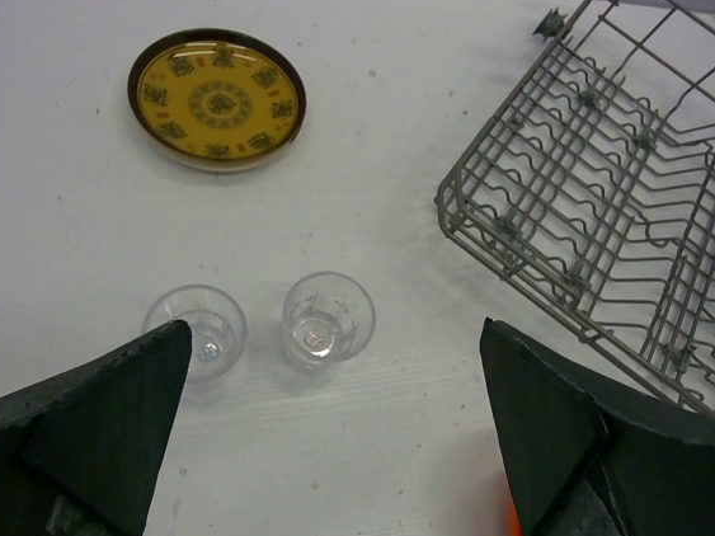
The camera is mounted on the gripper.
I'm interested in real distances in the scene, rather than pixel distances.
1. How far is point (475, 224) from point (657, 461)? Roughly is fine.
37 cm.
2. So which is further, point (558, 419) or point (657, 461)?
Point (558, 419).
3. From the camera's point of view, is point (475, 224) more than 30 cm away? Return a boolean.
True
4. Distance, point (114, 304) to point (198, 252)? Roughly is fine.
7 cm.
